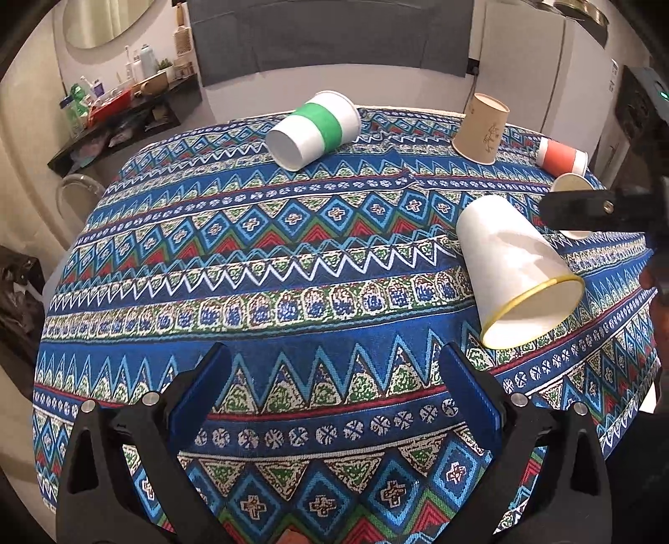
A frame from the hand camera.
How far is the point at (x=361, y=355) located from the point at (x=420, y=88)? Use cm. Looks like 121.2 cm.
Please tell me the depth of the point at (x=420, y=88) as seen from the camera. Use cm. About 89.5 cm from the camera.
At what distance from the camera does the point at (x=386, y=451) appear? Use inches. It's about 4.4 in away.
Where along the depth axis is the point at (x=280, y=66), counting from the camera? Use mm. Maybe 746 mm.
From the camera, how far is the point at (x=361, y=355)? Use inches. Somewhere near 5.7 in.
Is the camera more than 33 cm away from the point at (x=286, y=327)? no
